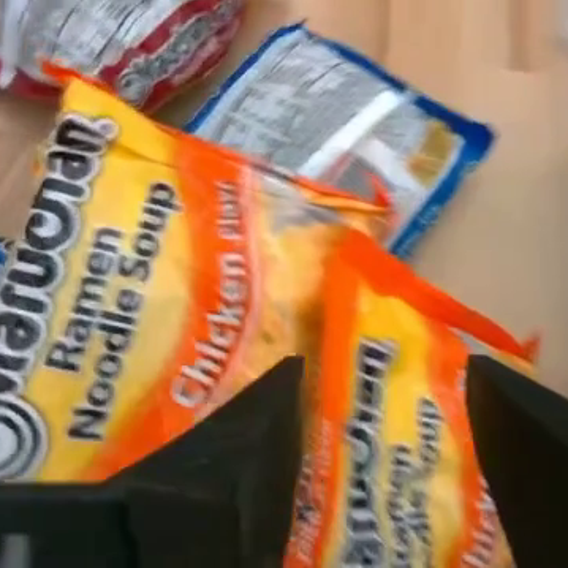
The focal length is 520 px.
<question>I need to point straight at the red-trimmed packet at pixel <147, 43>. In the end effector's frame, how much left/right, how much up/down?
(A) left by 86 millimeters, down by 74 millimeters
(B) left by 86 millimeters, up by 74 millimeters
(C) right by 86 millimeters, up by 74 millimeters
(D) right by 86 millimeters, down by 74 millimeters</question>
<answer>(B) left by 86 millimeters, up by 74 millimeters</answer>
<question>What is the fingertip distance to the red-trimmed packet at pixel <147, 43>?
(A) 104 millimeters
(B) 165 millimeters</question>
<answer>(B) 165 millimeters</answer>
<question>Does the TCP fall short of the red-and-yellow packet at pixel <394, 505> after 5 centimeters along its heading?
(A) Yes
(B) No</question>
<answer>(B) No</answer>
